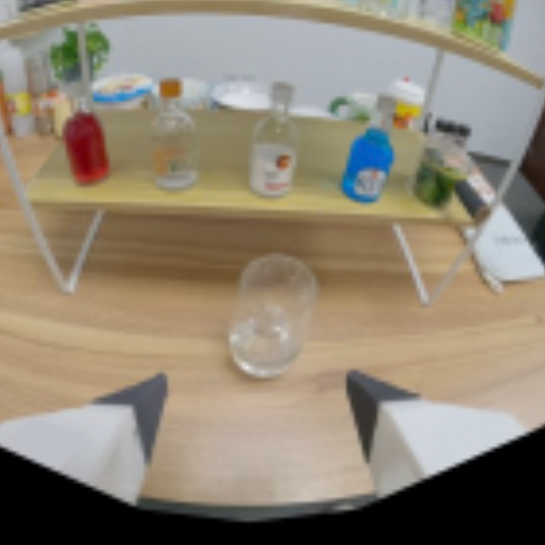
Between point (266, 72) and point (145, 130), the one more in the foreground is point (145, 130).
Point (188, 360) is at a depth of 0.358 m.
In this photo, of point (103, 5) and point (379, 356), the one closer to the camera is point (103, 5).
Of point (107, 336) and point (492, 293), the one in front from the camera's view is point (107, 336).
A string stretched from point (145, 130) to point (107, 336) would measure 0.248 m.
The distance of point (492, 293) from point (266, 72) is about 1.863 m.
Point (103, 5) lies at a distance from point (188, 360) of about 0.339 m.
